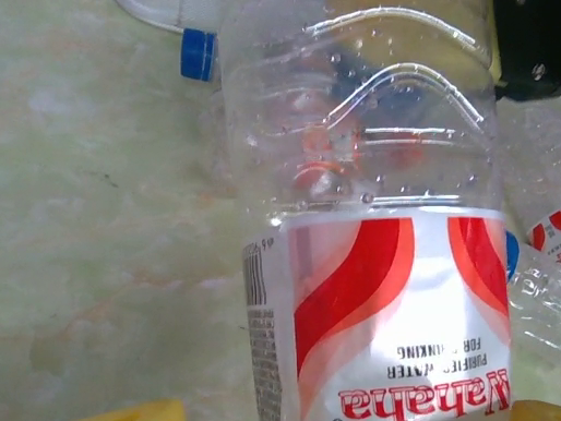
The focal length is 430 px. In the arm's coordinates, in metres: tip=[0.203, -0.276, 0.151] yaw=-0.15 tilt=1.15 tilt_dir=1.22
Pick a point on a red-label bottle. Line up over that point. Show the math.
Red-label bottle: pixel (373, 328)
Where the gripper would land: (345, 395)
Error right in the image ≈ -0.006 m (measured in the arm's xy plane; from this camera angle, the point appears right of the landing spot)
Error up in the image ≈ 0.005 m
Image right, in the arm's axes = (cos(yaw), sin(yaw)) = (cos(-0.15), sin(-0.15)) = (0.989, -0.149)
Image up, in the arm's axes = (-sin(yaw), cos(yaw)) = (0.149, 0.989)
Move = error right * image right + error up * image up = -0.006 * (0.989, -0.149) + 0.005 * (0.149, 0.989) = (-0.005, 0.006) m
Target = tip + move = (0.203, -0.276) + (-0.005, 0.006) = (0.198, -0.270) m
Length of the move = sqrt((-0.005)^2 + 0.006^2) = 0.008 m
Lined up already (within 0.02 m)? 0.008 < 0.02, so yes
